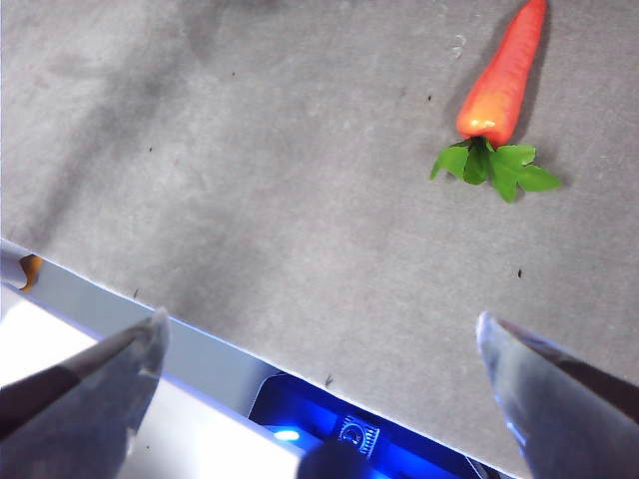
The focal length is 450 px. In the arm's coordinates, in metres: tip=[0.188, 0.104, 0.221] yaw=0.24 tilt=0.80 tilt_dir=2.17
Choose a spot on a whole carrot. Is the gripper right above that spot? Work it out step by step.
Whole carrot: at (501, 75)
Where the gripper would land: (428, 377)
Offset right in the image ≈ 0.074 m
Offset up in the image ≈ 0.209 m
Image right, in the arm's axes = (cos(yaw), sin(yaw)) = (cos(0.24), sin(0.24)) = (0.971, 0.238)
Image up, in the arm's axes = (-sin(yaw), cos(yaw)) = (-0.238, 0.971)
Move = offset right × image right + offset up × image up = 0.074 × (0.971, 0.238) + 0.209 × (-0.238, 0.971) = (0.022, 0.221) m
Goal = tip + move = (0.188, 0.104) + (0.022, 0.221) = (0.210, 0.325) m
Length of the move = √(0.022² + 0.221²) = 0.222 m
Lined up (within 0.02 m)? 0.222 ≥ 0.02, so no
